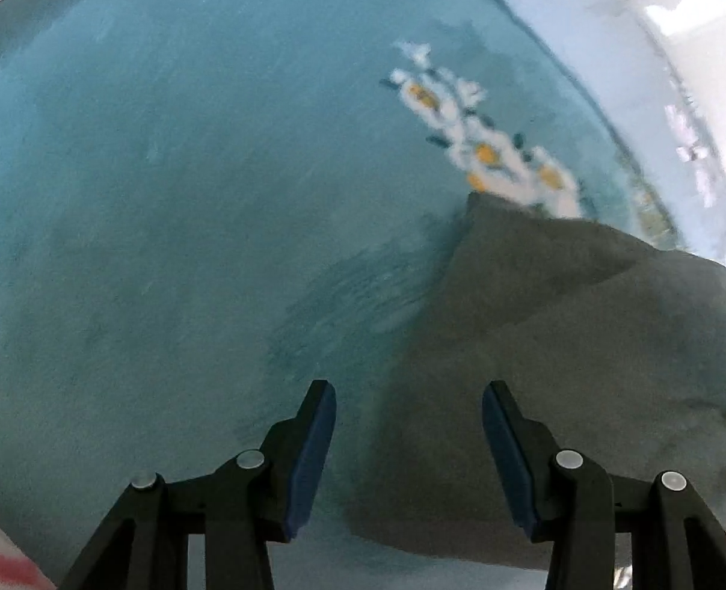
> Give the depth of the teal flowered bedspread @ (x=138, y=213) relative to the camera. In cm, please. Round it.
14 cm
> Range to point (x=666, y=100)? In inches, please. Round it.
18 in
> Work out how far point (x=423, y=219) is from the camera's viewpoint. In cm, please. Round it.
21 cm
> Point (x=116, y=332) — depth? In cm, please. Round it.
13 cm
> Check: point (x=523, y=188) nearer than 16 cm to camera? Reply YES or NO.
NO
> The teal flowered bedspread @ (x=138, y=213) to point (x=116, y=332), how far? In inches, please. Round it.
2 in
